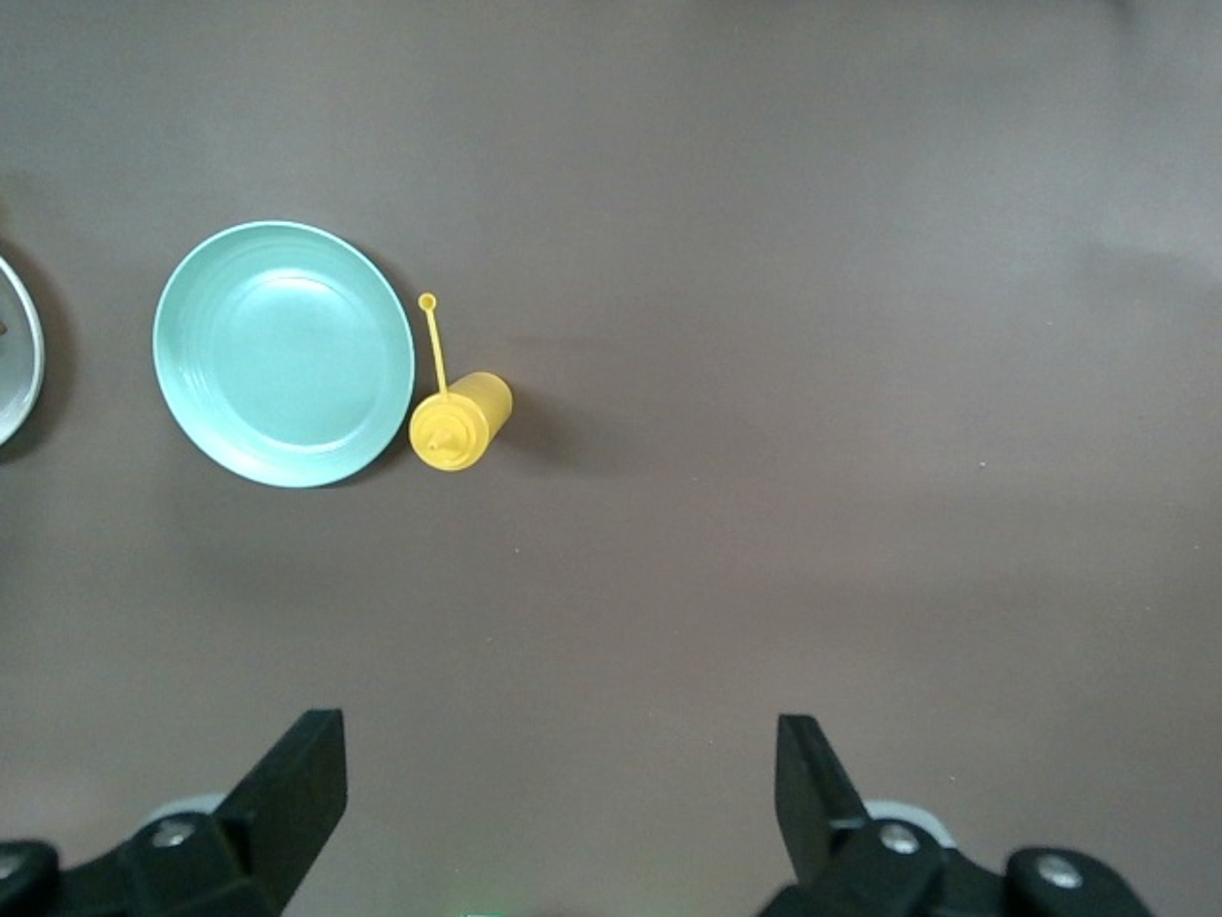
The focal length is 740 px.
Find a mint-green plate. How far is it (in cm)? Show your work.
Position in the image: (281, 335)
Opposite edges: (283, 222), (283, 486)
Span in pixels = 486 − 222 = 264 px
Actual span ≈ 19.8 cm
Depth = focal length × actual span / span in pixels = 740 × 19.8 / 264 = 55.5 cm
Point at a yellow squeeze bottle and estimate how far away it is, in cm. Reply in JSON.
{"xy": [455, 421], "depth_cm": 43.7}
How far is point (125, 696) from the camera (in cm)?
64.0
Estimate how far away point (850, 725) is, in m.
0.636
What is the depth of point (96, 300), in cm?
57.2
